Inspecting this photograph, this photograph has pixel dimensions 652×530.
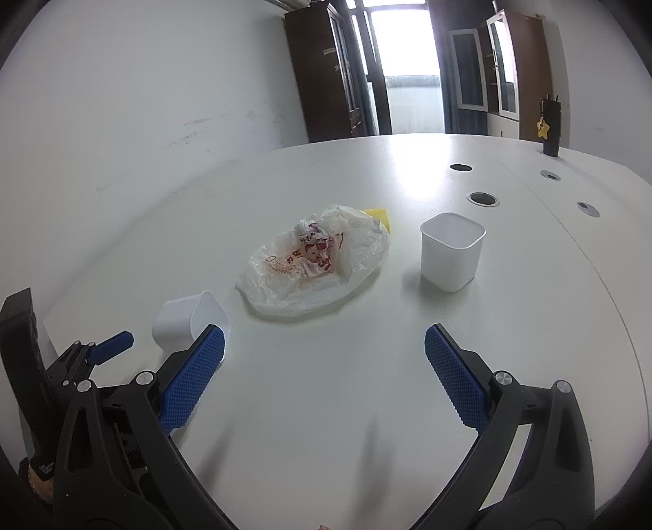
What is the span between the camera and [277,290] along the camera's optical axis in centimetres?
27.8

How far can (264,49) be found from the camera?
1.422m

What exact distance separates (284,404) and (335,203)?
372mm

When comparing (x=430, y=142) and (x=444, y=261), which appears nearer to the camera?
(x=444, y=261)

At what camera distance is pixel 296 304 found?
26.7cm

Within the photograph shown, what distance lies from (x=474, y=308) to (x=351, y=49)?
3.199 metres

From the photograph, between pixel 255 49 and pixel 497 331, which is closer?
pixel 497 331

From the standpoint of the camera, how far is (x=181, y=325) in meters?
0.195

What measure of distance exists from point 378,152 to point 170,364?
796 mm

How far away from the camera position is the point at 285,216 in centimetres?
47.0

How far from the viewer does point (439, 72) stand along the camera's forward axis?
7.273 feet

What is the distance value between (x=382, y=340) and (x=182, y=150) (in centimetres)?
118.0

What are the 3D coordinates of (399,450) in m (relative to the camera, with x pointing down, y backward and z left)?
(0.136, -0.133, -0.054)

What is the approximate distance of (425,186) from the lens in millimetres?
470

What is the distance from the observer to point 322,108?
2121 millimetres

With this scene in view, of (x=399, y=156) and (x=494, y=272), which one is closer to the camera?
(x=494, y=272)

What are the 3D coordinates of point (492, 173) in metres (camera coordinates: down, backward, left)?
(-0.208, -0.486, -0.411)
